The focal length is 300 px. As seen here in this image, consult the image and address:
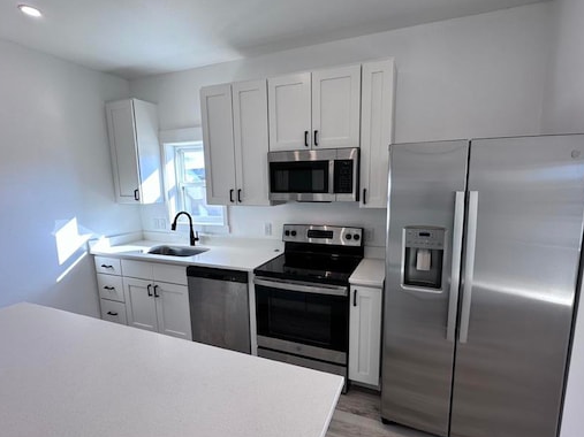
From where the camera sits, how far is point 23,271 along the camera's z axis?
260cm

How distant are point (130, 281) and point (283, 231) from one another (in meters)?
1.54

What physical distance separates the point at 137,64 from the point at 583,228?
145 inches

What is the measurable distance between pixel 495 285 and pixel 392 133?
1212 millimetres

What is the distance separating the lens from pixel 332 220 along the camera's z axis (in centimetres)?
264

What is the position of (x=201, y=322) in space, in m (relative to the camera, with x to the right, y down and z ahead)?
(-0.77, 0.90, 2.54)

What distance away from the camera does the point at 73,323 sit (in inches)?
52.4

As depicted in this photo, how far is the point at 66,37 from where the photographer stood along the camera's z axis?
8.06ft

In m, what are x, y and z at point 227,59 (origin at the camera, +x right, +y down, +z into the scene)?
(-0.60, -1.49, 2.89)

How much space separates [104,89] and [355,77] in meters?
2.66

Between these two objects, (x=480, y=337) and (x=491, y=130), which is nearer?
(x=480, y=337)

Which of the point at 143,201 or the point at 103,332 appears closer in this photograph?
the point at 103,332

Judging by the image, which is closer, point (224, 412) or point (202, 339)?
point (224, 412)

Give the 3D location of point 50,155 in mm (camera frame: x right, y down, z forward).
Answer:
(-2152, -551, 2775)

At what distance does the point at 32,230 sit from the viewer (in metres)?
2.66

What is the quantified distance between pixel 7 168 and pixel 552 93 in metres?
4.03

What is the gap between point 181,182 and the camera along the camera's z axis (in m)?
3.40

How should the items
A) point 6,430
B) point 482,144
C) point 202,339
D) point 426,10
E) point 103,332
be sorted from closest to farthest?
point 6,430, point 103,332, point 482,144, point 426,10, point 202,339

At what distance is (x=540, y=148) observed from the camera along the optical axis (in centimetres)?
140

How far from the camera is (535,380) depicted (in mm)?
1499

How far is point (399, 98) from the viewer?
2.38 metres

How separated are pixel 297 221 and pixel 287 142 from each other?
2.44ft

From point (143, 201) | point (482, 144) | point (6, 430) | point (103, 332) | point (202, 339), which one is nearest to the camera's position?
point (6, 430)
